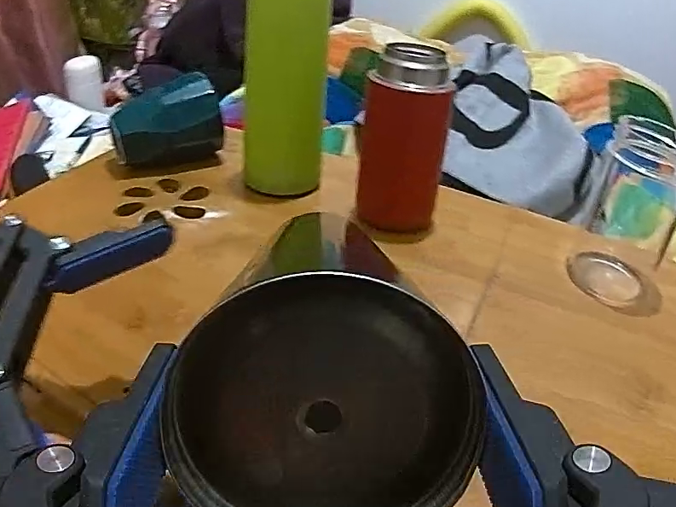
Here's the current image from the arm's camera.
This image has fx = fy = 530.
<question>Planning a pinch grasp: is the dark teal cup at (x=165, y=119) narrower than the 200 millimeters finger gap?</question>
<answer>Yes</answer>
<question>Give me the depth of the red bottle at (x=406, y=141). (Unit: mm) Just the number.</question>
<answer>338</answer>
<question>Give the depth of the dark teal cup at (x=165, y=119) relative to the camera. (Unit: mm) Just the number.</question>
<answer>411</answer>
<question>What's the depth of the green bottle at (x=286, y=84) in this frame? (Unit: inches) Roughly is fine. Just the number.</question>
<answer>14</answer>
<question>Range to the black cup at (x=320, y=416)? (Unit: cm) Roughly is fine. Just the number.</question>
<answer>11</answer>
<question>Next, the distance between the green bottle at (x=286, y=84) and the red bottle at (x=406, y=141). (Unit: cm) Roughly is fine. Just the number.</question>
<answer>10</answer>
